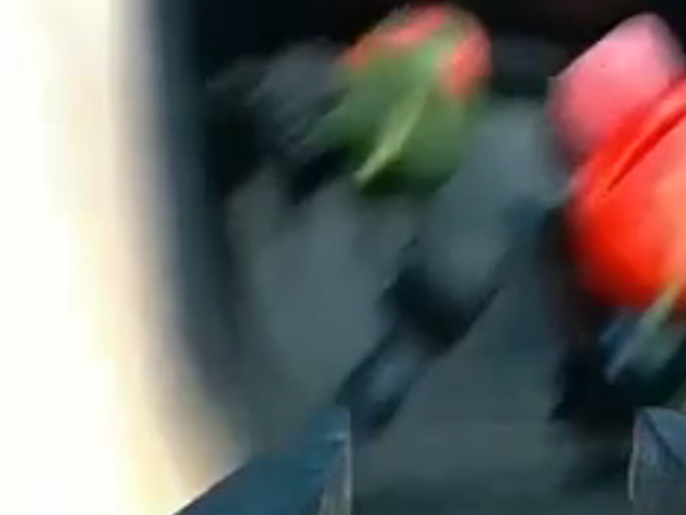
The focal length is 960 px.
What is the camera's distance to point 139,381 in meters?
0.215

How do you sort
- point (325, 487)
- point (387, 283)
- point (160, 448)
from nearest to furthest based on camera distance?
point (325, 487) → point (160, 448) → point (387, 283)

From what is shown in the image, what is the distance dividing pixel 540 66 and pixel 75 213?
12.9 cm

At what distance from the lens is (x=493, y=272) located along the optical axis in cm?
23.3

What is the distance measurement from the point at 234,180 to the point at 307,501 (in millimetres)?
164

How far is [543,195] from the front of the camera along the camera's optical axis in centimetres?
24.8

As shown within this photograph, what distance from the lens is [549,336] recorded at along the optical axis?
0.229 m

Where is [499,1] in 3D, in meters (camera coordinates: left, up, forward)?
(-0.041, 0.066, 0.247)

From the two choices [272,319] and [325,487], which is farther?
[272,319]

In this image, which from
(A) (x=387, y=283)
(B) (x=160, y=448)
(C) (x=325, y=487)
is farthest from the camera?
(A) (x=387, y=283)

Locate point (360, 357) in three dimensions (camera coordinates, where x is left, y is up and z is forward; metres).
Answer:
(-0.004, -0.023, 0.223)

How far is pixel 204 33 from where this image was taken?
22.7cm

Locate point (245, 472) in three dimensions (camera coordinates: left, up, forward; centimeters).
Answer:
(0.9, -1.9, 8.6)

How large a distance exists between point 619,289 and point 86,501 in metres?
0.127

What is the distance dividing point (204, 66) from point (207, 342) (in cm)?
7.6

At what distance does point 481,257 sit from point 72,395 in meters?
0.101

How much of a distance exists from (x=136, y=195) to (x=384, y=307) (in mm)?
66

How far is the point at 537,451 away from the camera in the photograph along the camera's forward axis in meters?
0.216

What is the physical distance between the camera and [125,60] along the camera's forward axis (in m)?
0.252

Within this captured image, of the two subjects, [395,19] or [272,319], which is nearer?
[272,319]

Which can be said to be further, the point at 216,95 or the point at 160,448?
the point at 216,95

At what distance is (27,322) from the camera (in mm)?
217

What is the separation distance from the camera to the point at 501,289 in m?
0.234
